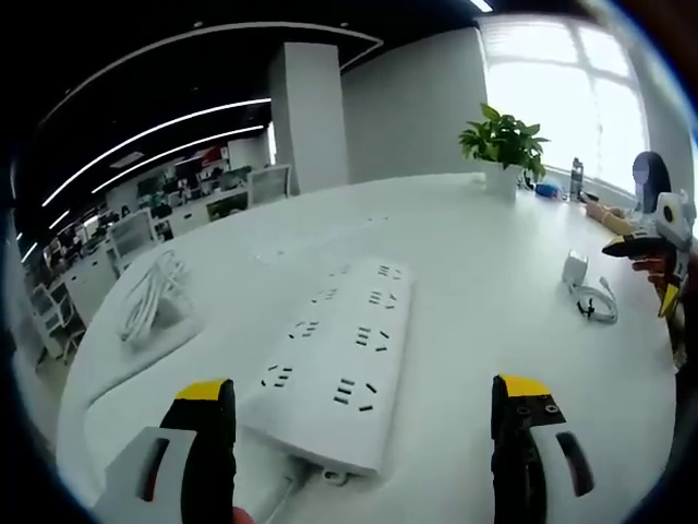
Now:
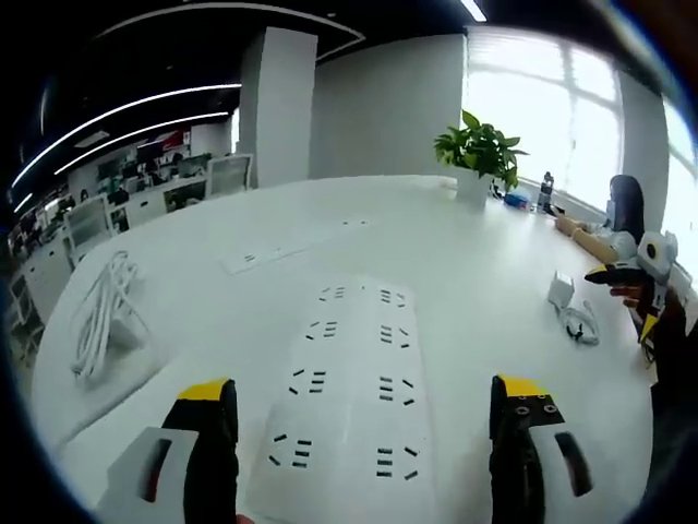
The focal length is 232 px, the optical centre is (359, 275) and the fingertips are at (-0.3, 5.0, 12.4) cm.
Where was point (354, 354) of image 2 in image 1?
[344, 310]
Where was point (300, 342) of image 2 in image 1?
[305, 306]
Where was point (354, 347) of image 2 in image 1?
[346, 307]
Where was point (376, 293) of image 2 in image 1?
[376, 268]
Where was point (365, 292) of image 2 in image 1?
[367, 267]
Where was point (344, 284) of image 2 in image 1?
[351, 263]
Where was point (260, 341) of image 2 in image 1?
[277, 311]
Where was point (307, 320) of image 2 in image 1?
[315, 290]
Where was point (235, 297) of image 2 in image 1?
[263, 281]
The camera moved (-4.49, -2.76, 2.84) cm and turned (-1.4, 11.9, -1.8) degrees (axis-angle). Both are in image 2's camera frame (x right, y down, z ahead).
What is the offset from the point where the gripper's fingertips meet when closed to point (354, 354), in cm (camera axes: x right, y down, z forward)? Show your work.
Same point in image 1: (344, 310)
Lens distortion: small
Without the rotation = (344, 310) rotated by (1.4, -11.9, 1.8) degrees = (293, 304)
Shift in x = 293 − 354 = -61 px
Pixels from centre = 293 − 359 = -66 px
Depth = (focal length × move right − pixels from centre × move ahead) / shift = (232 × (-4.49) − (-66) × 2.84) / (-61) = (-1041.68 − (-187.44)) / (-61) = -854.24 / (-61) = 14.0 cm
Right of the camera ≈ -0.3 cm
Down from the camera ≈ 5.0 cm
Offset = (right, down, depth) − fingertips = (-0.3, 5.0, 14.0) − (-0.3, 5.0, 12.4) = (0.0, 0.0, 1.6) cm
Between the fingers? no
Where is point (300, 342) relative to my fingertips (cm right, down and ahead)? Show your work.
Same point in image 1: (305, 306)
Lens distortion: small
Without the rotation = (305, 306) rotated by (1.4, -11.9, 1.8) degrees = (250, 300)
Shift in x = 250 − 300 = -50 px
Pixels from centre = 250 − 359 = -109 px
Depth = (focal length × move right − pixels from centre × move ahead) / shift = (232 × (-4.49) − (-109) × 2.84) / (-50) = (-1041.68 − (-309.56)) / (-50) = -732.12 / (-50) = 14.6 cm
Right of the camera ≈ -3.9 cm
Down from the camera ≈ 4.4 cm
Offset = (right, down, depth) − fingertips = (-3.9, 4.4, 14.6) − (-0.3, 5.0, 12.4) = (-3.6, -0.6, 2.2) cm
Between the fingers? no
